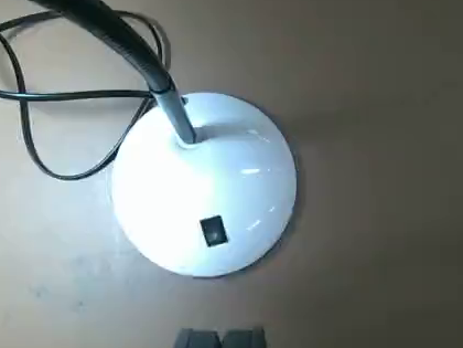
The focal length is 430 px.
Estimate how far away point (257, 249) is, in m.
0.32
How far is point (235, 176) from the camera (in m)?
0.32
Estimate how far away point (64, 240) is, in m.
0.33
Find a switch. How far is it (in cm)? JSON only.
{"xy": [214, 231], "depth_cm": 30.7}
